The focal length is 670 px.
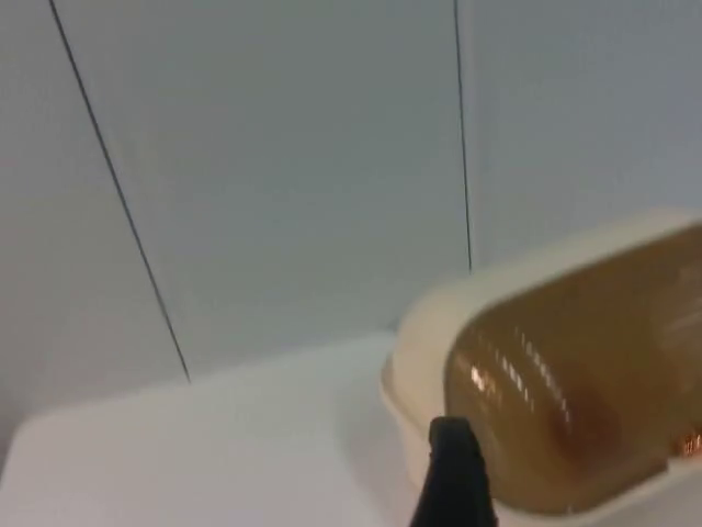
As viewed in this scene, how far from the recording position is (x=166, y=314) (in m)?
0.827

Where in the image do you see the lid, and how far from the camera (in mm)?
(570, 372), 503 mm

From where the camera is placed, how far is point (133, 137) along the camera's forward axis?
0.710 metres

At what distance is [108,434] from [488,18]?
645 millimetres

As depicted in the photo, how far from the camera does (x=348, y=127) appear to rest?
0.760 m

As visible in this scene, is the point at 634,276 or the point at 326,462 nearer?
the point at 634,276

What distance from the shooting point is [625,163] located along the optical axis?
870mm

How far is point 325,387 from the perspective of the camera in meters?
0.831

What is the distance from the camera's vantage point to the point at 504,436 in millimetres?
498

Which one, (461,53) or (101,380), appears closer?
(461,53)

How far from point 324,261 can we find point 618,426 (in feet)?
1.420

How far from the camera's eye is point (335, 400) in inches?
31.70

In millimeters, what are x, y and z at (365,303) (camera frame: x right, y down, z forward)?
(14, 37, 890)

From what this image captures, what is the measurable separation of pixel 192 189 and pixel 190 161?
32 mm

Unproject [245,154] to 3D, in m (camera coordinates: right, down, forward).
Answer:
(-0.122, -0.135, 0.747)

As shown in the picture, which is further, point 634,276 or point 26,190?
point 26,190

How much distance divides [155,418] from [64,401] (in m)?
0.132

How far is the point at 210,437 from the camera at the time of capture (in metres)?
0.777
